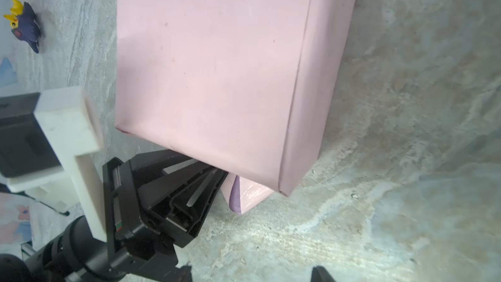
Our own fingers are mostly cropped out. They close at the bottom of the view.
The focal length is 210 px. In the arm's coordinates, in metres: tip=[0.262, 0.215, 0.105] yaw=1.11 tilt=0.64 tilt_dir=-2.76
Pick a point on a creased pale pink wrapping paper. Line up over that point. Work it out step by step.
Creased pale pink wrapping paper: at (214, 64)
Spot straight below the gripper: (311, 216)
Offset right in the picture ≈ -0.039 m
Offset up in the picture ≈ 0.098 m
Picture right, in the arm's axes = (cos(yaw), sin(yaw)) = (cos(1.11), sin(1.11)) = (0.445, 0.896)
Picture up, in the arm's axes = (-sin(yaw), cos(yaw)) = (-0.896, 0.445)
Move = offset right · picture right + offset up · picture up = -0.039 · (0.445, 0.896) + 0.098 · (-0.896, 0.445) = (-0.105, 0.009) m
Goal = tip + move = (0.262, 0.215) + (-0.105, 0.009) = (0.157, 0.224) m
Distance to move = √((-0.105)² + 0.009²) = 0.105 m
Already lined up (within 0.02 m)? 0.105 ≥ 0.02, so no
